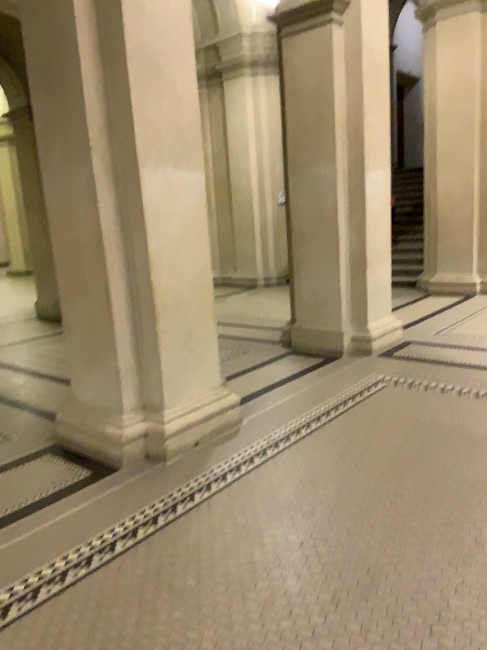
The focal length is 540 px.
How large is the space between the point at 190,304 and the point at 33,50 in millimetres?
1762

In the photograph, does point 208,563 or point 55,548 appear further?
point 55,548

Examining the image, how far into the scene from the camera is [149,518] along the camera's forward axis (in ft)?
8.78

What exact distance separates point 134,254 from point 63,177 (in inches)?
24.6

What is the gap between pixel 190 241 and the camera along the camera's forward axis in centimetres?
338

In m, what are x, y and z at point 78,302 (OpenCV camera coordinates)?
(-0.99, -0.10, 3.27)

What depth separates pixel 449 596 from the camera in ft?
6.56

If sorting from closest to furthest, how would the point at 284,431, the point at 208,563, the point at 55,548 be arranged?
the point at 208,563 < the point at 55,548 < the point at 284,431

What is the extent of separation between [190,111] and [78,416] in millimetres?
2034

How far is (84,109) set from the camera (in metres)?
2.94

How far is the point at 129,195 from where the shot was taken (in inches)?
123

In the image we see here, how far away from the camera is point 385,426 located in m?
3.61

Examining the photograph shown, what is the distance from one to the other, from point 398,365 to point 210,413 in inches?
83.9

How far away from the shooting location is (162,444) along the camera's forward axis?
3.28 m

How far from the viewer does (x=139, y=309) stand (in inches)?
129

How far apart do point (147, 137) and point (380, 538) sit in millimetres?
2457

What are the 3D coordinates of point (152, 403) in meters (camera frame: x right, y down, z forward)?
(-0.57, 0.54, 3.38)

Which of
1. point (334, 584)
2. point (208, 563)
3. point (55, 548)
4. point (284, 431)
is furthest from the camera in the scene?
point (284, 431)

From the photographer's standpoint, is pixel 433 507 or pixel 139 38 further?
pixel 139 38

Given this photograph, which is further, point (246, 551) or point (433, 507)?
point (433, 507)

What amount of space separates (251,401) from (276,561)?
201cm

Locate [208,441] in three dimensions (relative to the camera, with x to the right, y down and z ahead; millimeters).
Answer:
(-226, 812, 3525)

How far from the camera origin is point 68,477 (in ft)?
10.5
